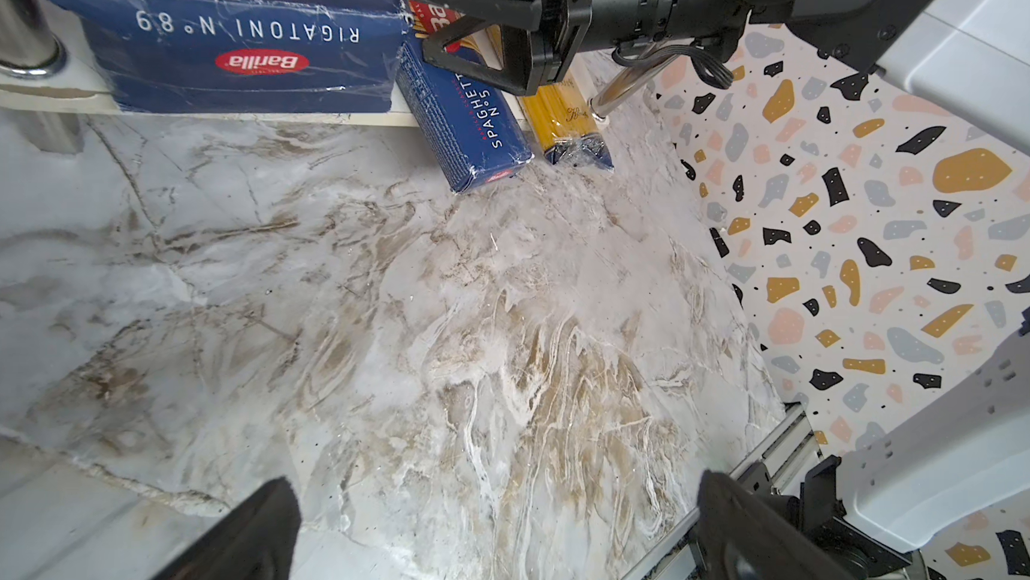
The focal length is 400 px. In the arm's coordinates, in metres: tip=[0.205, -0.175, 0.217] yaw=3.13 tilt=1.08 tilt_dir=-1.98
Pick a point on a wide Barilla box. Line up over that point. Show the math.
Wide Barilla box: at (238, 7)
Spot straight below the gripper: (302, 497)
Offset right in the picture ≈ -0.092 m
Offset up in the picture ≈ 0.170 m
Picture right, in the arm's axes = (cos(yaw), sin(yaw)) = (cos(3.13), sin(3.13)) = (-1.000, 0.012)
Picture up, in the arm's axes = (-sin(yaw), cos(yaw)) = (-0.012, -1.000)
Move = offset right × picture right + offset up × picture up = -0.092 × (-1.000, 0.012) + 0.170 × (-0.012, -1.000) = (0.090, -0.171) m
New position = tip + move = (0.205, -0.175) + (0.090, -0.171) = (0.295, -0.346) m
Length of the move = √(0.090² + (-0.171)²) = 0.193 m
Lined up already (within 0.02 m)? 0.193 ≥ 0.02, so no
